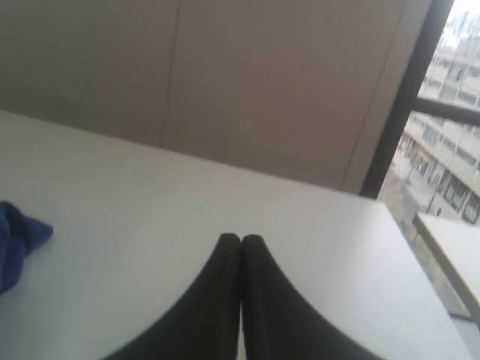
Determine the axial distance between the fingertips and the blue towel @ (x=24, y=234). 26.1 cm
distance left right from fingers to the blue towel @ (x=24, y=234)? left by 23.4 cm
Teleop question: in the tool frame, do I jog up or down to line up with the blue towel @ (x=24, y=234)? down
